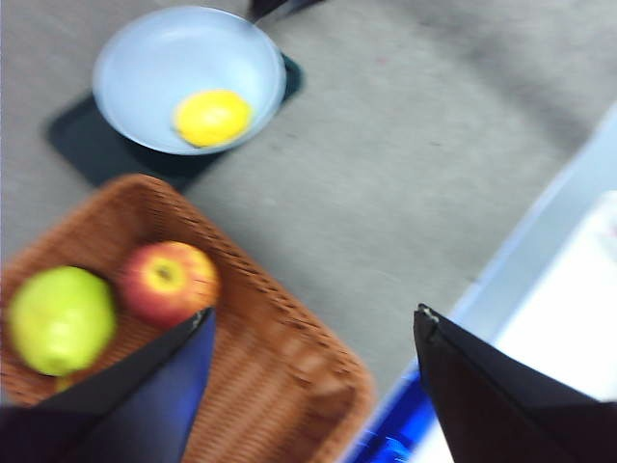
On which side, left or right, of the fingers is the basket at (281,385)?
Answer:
Left.
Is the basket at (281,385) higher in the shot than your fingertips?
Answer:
No.
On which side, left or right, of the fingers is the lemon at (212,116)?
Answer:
Left.
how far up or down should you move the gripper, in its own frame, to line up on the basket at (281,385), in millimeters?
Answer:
191 millimeters down.
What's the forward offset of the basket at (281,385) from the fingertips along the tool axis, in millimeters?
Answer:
Roughly 201 millimeters.
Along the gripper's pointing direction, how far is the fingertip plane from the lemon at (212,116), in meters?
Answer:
Roughly 0.341 meters.
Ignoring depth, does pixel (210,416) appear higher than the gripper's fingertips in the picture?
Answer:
No.
